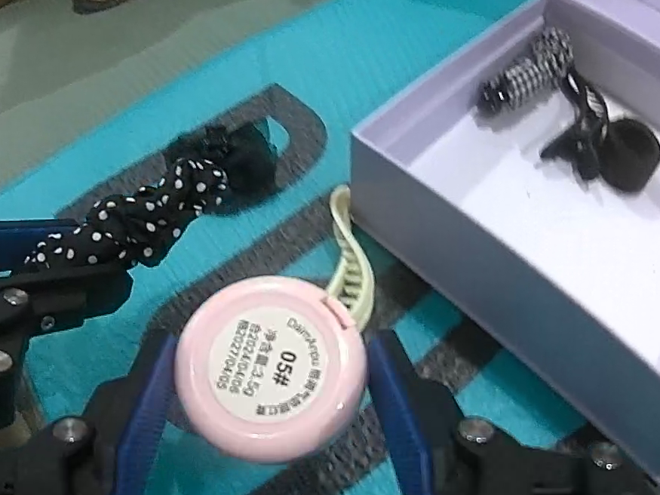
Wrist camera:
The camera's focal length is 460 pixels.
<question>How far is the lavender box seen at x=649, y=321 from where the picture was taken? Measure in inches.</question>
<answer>I'd say 7in.</answer>
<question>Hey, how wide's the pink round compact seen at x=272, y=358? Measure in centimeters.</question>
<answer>Approximately 5cm.</answer>
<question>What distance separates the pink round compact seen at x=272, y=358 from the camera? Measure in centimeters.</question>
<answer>Around 11cm.</answer>
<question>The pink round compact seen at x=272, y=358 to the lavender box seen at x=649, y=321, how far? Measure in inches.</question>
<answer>The distance is about 8in.</answer>
